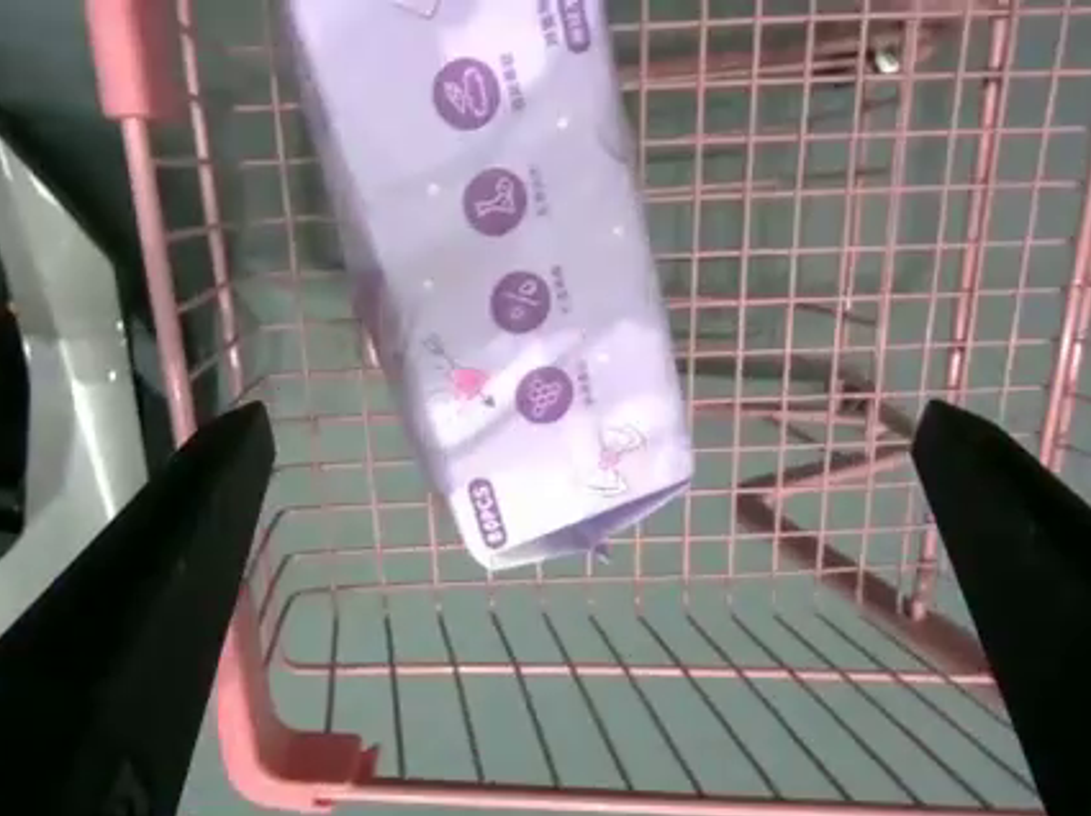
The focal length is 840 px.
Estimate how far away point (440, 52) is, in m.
0.24
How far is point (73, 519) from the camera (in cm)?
75.7
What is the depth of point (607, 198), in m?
0.26
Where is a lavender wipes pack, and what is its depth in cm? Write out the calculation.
Location: (460, 88)
Edge pixels: (355, 294), (644, 234)
Apparent size = sqrt((644 - 355)^2 + (294 - 234)^2) = 295 px
Physical size ≈ 9.4 cm
Distance from the camera = focal length * physical size / apparent size = 840 * 9.4 / 295 = 26.8 cm
